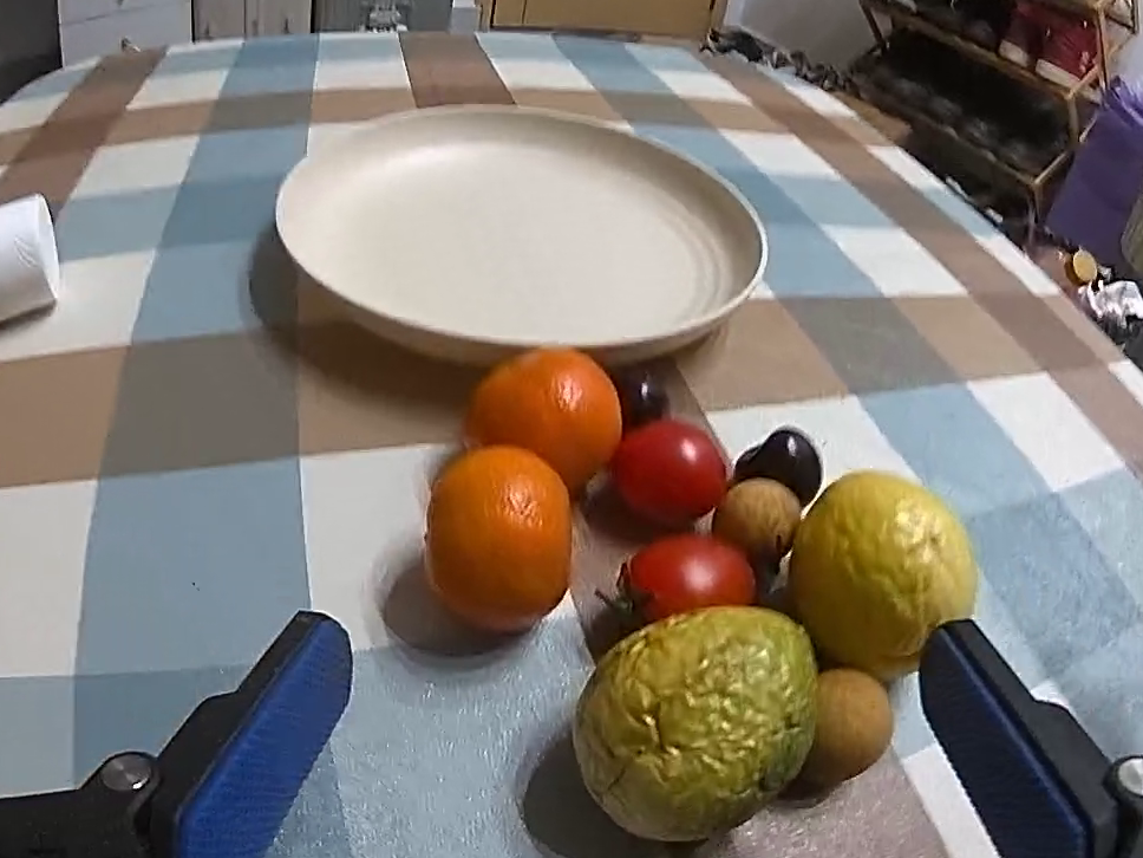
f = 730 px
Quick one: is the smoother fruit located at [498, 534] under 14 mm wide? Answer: No.
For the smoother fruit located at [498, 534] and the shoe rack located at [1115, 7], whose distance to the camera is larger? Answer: The shoe rack.
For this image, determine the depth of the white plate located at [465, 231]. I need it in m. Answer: About 0.296 m.
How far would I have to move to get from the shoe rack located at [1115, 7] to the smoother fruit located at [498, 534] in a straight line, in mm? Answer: About 1746 mm.
